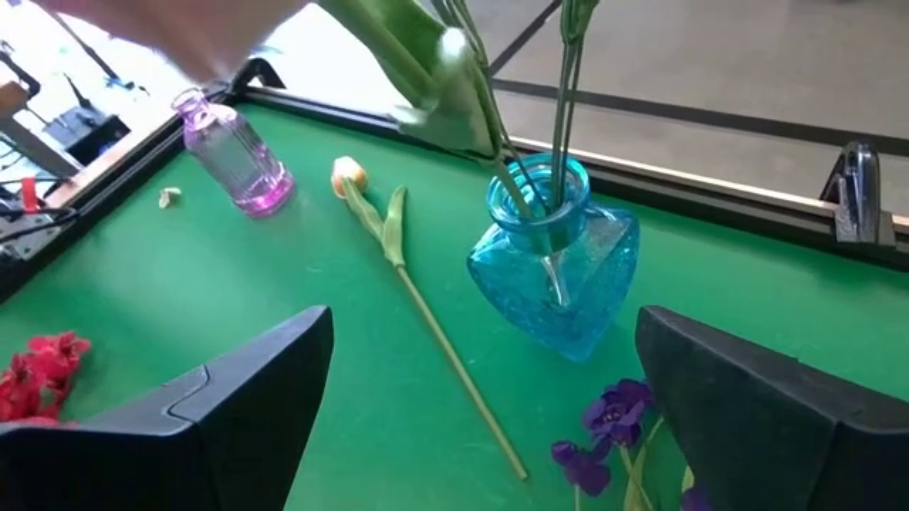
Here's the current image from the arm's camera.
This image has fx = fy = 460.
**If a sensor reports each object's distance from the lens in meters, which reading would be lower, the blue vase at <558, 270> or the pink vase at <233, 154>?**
The blue vase

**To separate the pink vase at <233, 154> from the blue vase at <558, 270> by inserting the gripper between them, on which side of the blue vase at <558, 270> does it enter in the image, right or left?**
Left

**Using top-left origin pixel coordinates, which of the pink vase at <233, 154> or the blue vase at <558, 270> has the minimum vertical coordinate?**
The pink vase

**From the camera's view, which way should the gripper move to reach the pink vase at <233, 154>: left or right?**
Left

